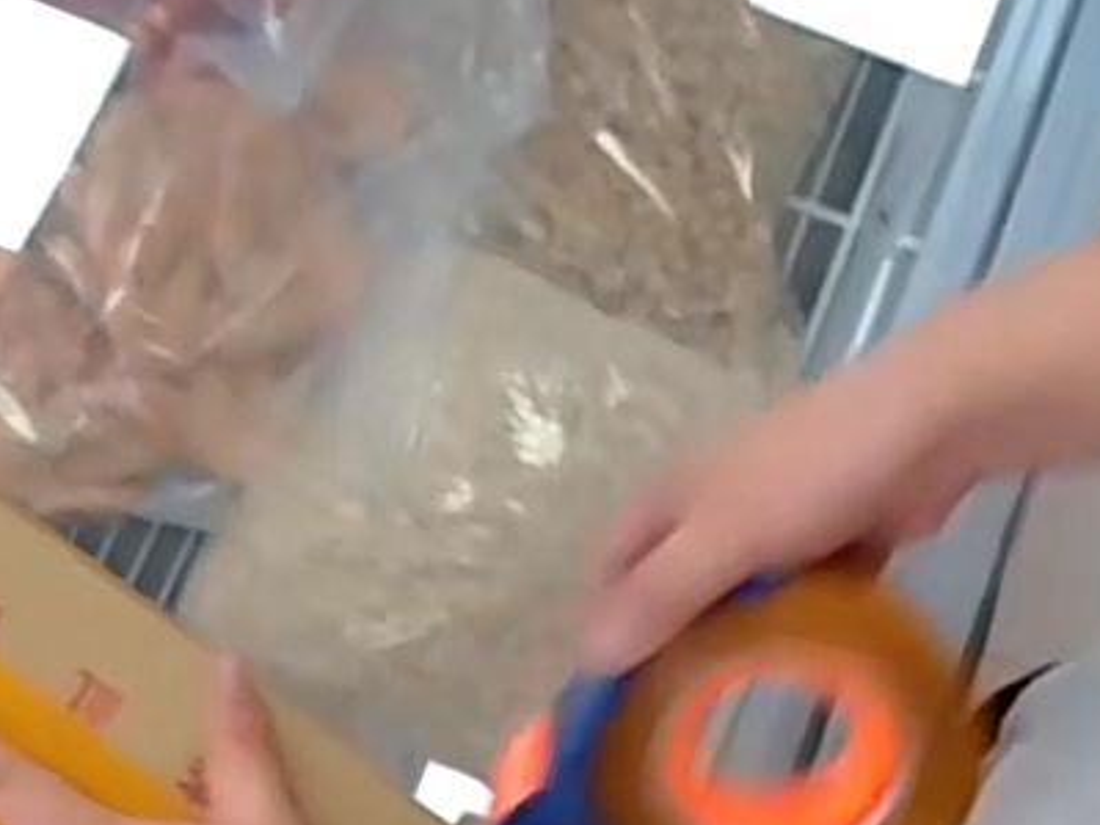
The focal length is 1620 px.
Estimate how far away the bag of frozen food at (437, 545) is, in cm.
83.8
